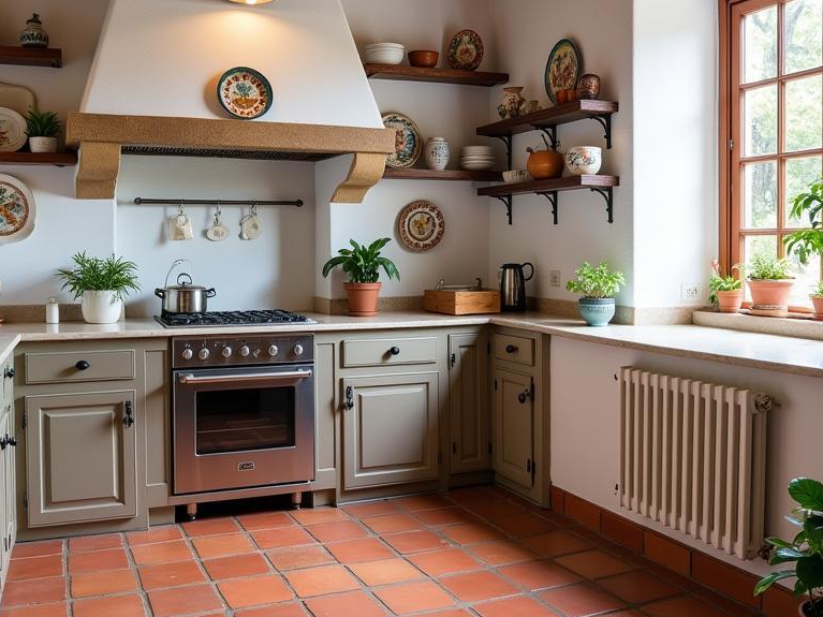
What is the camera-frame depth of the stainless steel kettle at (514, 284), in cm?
409.8
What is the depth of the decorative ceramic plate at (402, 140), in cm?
439.5
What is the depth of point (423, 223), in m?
4.40
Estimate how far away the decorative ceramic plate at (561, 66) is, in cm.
397.5
